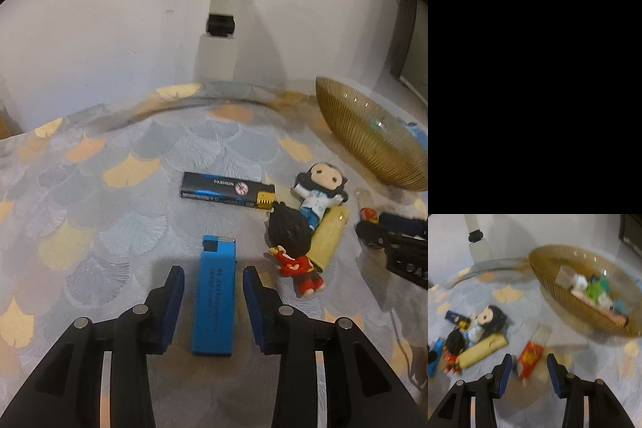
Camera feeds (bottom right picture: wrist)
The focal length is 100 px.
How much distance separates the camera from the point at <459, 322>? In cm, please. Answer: Approximately 15 cm
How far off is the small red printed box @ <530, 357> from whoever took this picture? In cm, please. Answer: Approximately 12 cm
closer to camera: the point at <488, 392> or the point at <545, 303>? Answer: The point at <488, 392>
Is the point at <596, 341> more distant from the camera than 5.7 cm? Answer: Yes
